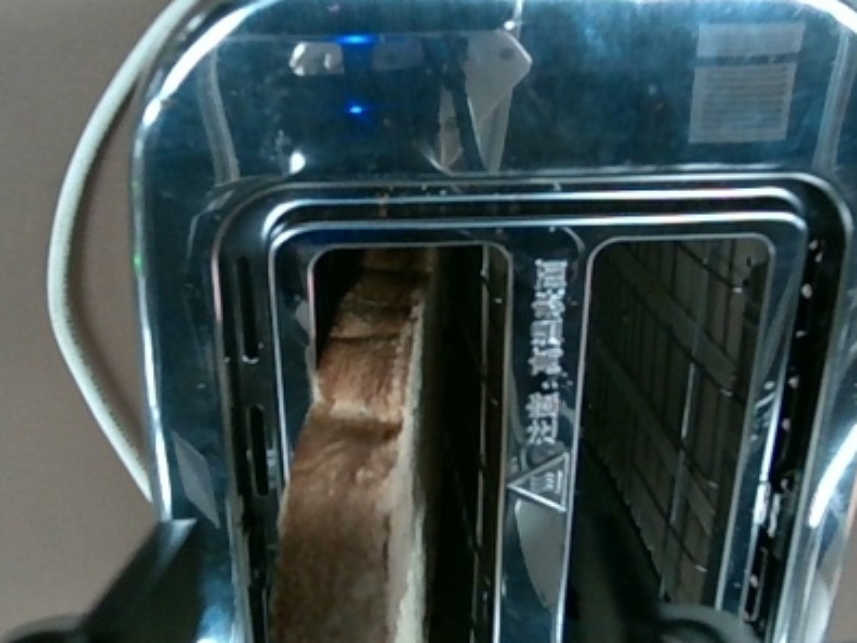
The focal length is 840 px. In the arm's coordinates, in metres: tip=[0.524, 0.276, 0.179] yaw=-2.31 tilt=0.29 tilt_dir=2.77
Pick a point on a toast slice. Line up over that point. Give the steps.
Toast slice: pixel (353, 540)
Where the gripper would land: (393, 551)
Error right in the image ≈ -0.007 m
Error up in the image ≈ 0.025 m
Image right, in the arm's axes = (cos(yaw), sin(yaw)) = (cos(-2.31), sin(-2.31)) = (-0.674, -0.739)
Image up, in the arm's axes = (-sin(yaw), cos(yaw)) = (0.739, -0.674)
Move = error right × image right + error up × image up = -0.007 × (-0.674, -0.739) + 0.025 × (0.739, -0.674) = (0.023, -0.012) m
New position = tip + move = (0.524, 0.276) + (0.023, -0.012) = (0.547, 0.264) m
Distance to move = √(0.023² + (-0.012)²) = 0.026 m
Lined up before moving (within 0.02 m)? 0.026 ≥ 0.02, so no
